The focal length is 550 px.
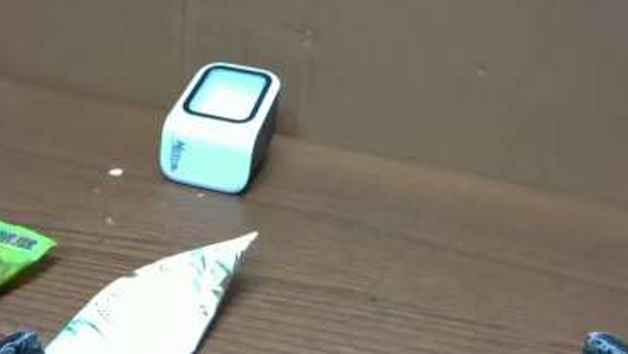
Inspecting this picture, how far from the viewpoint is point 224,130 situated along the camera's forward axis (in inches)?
19.80

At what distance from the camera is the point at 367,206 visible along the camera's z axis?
20.89 inches

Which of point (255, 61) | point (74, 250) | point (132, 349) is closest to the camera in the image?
point (132, 349)

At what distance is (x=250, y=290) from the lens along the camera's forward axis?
398 mm

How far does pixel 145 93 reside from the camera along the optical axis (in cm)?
69.3

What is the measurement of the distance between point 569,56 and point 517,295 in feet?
0.895

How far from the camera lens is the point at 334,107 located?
0.641m

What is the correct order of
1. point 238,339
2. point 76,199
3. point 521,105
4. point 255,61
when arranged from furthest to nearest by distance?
point 255,61
point 521,105
point 76,199
point 238,339

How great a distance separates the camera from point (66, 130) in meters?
0.601

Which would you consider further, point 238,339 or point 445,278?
point 445,278

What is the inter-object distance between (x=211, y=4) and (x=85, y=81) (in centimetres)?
21.2

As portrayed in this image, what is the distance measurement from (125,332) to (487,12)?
1.520 ft

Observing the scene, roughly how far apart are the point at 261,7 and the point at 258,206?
24.6 centimetres

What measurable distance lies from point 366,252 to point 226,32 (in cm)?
32.5

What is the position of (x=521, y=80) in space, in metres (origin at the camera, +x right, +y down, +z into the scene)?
(0.220, -0.103, 0.580)

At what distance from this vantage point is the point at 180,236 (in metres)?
0.448

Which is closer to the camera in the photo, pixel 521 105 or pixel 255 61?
pixel 521 105

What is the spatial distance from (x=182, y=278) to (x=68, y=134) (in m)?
0.333

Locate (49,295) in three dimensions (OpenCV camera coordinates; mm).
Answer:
(-178, 80, 367)

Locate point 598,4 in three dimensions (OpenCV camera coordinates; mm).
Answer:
(282, -171, 536)

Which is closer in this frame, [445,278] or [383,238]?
[445,278]

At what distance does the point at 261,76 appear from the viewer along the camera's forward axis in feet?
1.850

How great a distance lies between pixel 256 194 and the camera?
524mm
